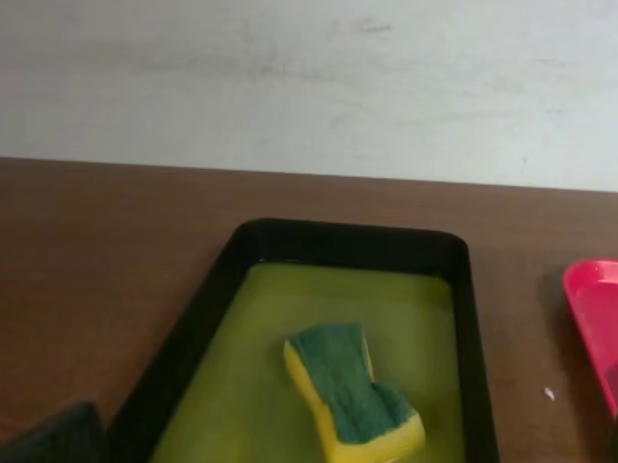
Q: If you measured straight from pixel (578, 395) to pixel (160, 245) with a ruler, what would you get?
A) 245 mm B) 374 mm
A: B
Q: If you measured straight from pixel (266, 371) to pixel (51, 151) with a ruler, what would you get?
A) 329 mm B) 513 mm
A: B
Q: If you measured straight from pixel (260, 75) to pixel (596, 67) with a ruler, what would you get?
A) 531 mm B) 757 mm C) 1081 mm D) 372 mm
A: D
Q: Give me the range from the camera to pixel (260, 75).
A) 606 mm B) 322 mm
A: A
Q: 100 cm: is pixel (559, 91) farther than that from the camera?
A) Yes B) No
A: B
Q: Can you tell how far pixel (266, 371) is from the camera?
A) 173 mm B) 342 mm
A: B
